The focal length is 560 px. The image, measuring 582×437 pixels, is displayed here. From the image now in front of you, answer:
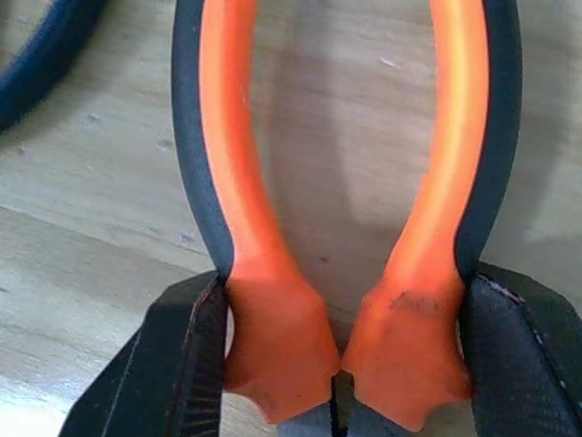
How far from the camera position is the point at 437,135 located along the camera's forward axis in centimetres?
8.9

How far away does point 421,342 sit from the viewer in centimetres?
8.9

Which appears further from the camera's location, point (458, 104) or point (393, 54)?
point (393, 54)

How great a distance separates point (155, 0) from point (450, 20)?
0.064 m

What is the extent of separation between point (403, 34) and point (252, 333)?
66 mm

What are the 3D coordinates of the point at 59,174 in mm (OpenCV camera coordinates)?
(-50, -10, 122)

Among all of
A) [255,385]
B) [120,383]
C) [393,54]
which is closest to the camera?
[120,383]

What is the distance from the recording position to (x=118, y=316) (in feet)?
0.385

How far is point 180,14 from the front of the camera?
0.312ft

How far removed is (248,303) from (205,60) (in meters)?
0.040

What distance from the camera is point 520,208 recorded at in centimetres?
10.4

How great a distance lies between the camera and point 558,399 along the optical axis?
0.063 meters

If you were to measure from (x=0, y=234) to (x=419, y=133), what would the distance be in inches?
3.61

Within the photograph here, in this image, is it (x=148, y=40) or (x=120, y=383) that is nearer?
(x=120, y=383)

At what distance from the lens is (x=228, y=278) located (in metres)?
0.092

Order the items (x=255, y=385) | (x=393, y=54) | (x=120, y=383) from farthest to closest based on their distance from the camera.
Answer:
1. (x=393, y=54)
2. (x=255, y=385)
3. (x=120, y=383)

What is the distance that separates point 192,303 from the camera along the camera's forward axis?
7.9 centimetres

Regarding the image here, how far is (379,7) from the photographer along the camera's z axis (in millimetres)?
114

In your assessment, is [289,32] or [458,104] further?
[289,32]

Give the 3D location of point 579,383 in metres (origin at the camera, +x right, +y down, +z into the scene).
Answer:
(0.033, 0.019, 0.064)

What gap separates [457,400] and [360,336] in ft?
0.064

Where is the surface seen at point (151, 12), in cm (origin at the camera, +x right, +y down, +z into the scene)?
(-3.0, -4.4, 12.1)

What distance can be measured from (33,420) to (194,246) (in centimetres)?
5.2
